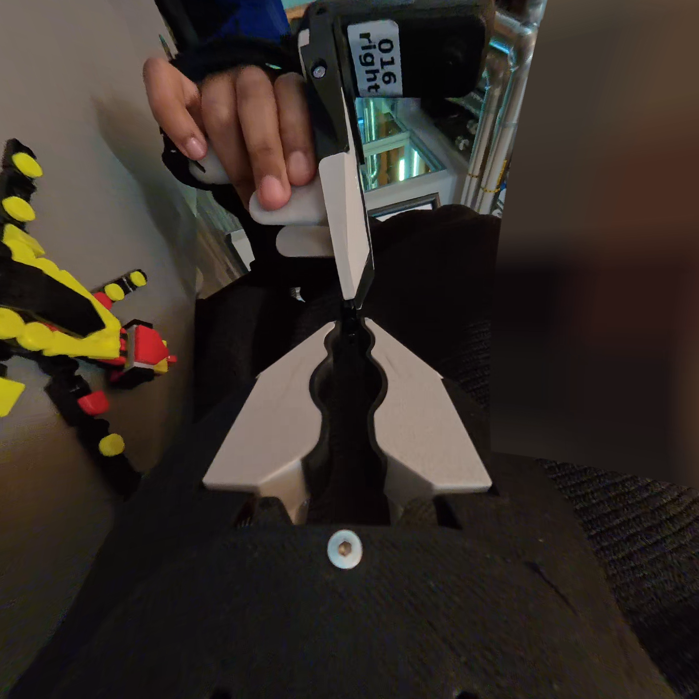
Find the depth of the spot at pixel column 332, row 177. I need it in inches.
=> 5.3 in from the camera.
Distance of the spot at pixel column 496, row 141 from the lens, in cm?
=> About 232.9 cm from the camera.
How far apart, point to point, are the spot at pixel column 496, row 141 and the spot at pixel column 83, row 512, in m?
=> I get 3.080 m.
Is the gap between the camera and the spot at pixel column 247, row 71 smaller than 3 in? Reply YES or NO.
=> NO
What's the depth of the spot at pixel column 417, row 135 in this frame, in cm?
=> About 343.3 cm.
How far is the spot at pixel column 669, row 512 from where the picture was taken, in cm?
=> It's about 15.8 cm away.
